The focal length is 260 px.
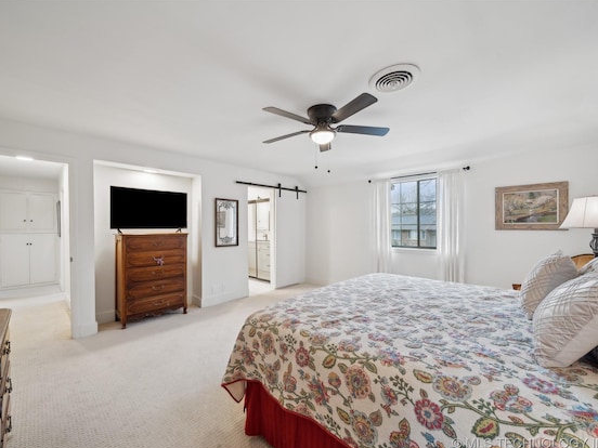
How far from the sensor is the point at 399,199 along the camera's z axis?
15.4 feet

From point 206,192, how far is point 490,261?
4398 mm

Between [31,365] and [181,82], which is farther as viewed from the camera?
[31,365]

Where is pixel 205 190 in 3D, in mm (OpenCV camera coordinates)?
(-1508, -532, 4247)

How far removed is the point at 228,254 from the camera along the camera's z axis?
15.0ft

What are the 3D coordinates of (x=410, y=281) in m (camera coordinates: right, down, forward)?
(1.13, 0.59, 2.62)

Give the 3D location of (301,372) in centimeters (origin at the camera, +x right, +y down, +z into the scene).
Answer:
(2, 77, 133)

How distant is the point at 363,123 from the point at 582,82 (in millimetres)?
1677

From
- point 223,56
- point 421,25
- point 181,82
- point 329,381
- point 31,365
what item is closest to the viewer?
point 329,381

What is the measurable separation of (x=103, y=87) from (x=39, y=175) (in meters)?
4.64

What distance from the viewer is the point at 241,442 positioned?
63.2 inches

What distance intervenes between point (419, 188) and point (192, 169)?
12.3 ft

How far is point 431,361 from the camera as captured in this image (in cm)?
107

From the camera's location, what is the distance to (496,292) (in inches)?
84.3

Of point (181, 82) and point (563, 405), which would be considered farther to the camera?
point (181, 82)

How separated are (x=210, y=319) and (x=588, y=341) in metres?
3.68

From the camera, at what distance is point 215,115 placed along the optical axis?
2562mm

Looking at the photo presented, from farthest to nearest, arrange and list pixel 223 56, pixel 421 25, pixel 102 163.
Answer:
pixel 102 163, pixel 223 56, pixel 421 25

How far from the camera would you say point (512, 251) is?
349 cm

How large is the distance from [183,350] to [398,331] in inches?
92.7

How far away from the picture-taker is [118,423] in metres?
1.75

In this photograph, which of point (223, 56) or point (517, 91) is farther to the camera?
point (517, 91)

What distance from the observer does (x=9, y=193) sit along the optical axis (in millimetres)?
5070
